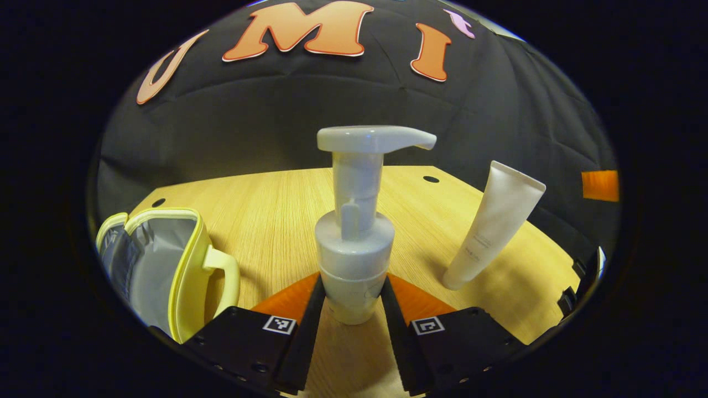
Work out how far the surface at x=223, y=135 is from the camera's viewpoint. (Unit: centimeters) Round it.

36 centimeters

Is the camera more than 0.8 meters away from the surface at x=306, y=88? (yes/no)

no

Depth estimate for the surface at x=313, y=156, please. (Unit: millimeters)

501 millimeters

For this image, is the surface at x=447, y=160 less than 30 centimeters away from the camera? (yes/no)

no

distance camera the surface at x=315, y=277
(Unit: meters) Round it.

0.13 meters

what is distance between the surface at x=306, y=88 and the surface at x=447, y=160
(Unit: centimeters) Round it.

63 centimeters

